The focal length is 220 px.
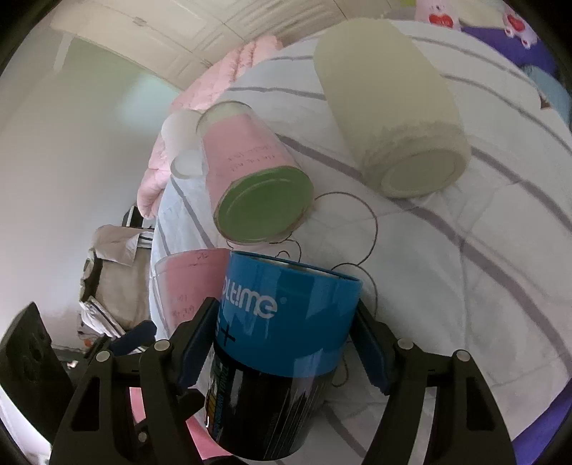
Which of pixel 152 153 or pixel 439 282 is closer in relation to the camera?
pixel 439 282

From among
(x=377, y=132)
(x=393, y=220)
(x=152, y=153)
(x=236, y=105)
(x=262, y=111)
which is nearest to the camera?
(x=377, y=132)

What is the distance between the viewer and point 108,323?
632 mm

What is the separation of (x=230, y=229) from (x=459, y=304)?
0.457 feet

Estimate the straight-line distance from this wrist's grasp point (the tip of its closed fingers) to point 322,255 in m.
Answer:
0.040

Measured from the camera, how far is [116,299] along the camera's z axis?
2.246ft

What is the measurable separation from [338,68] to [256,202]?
9.4cm

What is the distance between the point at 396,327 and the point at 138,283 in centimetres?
93.7

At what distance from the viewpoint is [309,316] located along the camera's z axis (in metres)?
0.079

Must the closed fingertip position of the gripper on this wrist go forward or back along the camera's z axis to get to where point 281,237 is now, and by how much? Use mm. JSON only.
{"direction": "forward", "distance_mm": 33}

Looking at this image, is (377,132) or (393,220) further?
(393,220)

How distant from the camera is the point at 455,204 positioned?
0.307ft

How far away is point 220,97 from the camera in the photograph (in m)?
0.323

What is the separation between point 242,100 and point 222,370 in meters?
0.321

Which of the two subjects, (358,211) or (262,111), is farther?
(262,111)

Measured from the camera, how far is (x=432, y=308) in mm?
91

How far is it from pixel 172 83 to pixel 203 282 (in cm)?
225.5

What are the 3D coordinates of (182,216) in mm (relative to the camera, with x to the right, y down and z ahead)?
(-133, -38, 272)

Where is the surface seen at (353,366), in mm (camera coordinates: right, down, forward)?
(41, 70, 109)

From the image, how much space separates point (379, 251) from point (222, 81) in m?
1.116

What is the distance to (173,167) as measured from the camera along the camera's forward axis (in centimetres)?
24.2

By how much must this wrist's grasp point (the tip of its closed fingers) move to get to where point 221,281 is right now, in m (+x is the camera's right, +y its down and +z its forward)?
(-0.042, -0.012, 0.015)

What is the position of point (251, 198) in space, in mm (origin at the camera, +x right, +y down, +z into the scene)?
(-17, -26, 124)

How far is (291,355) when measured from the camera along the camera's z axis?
7.7cm

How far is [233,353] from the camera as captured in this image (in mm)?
81

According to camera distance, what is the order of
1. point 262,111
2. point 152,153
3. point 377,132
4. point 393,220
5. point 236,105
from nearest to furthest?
point 377,132 < point 393,220 < point 236,105 < point 262,111 < point 152,153

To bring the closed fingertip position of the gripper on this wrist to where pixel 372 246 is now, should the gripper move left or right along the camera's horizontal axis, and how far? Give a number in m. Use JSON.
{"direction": "right", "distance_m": 0.051}
